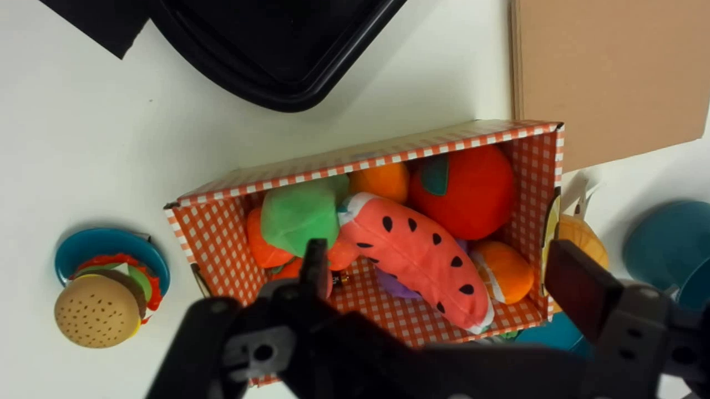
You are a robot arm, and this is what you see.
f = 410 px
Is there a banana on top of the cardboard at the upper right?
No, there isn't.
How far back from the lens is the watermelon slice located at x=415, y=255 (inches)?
Roughly 11.2 inches.
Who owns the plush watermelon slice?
The photo can't tell.
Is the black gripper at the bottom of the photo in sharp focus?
No, it's blurry.
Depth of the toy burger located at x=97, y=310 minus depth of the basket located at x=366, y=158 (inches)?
It's 2.7 inches farther away.
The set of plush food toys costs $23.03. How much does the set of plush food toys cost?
The set of plush food toys costs $23.03.
